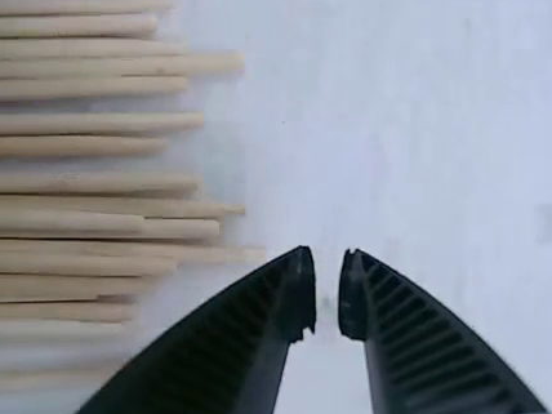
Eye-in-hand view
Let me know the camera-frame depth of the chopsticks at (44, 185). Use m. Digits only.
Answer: 0.171
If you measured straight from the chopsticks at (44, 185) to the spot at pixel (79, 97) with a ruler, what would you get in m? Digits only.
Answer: 0.026
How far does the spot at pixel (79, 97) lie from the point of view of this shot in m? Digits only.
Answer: 0.172
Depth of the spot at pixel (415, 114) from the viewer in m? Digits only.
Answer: 0.177
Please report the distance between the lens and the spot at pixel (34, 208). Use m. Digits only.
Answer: 0.169
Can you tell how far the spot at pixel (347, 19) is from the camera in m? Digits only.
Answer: 0.176
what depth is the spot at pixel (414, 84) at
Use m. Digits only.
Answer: 0.177
